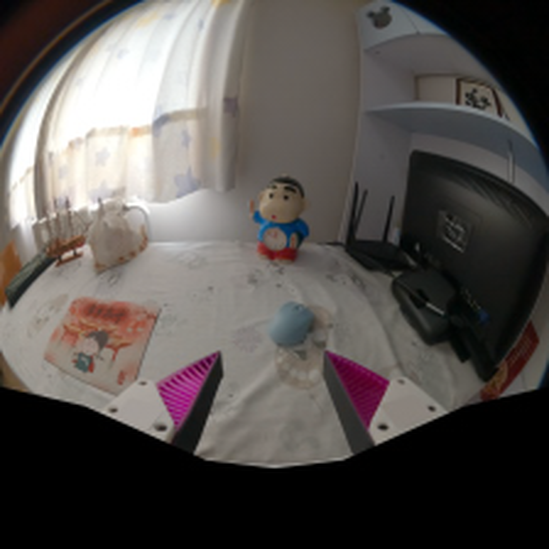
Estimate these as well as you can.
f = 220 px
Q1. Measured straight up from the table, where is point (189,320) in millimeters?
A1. 0mm

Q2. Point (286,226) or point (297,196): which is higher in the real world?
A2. point (297,196)

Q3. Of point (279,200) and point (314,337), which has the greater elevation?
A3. point (279,200)

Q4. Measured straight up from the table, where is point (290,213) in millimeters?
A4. 140mm

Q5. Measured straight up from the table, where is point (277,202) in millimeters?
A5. 162mm

